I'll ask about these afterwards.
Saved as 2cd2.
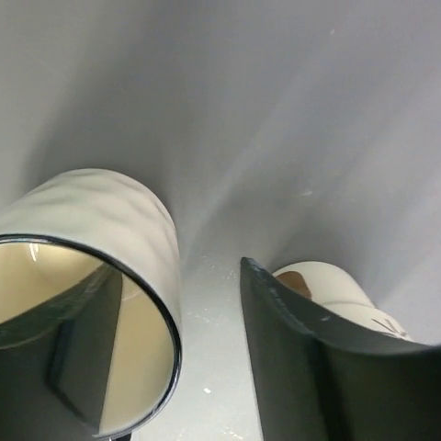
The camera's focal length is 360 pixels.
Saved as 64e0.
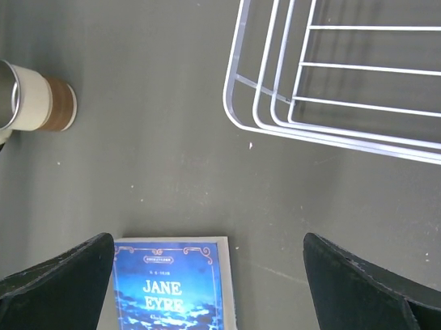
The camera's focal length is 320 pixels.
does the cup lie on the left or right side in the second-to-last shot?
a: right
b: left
a

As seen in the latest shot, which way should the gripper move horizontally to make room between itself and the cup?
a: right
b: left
a

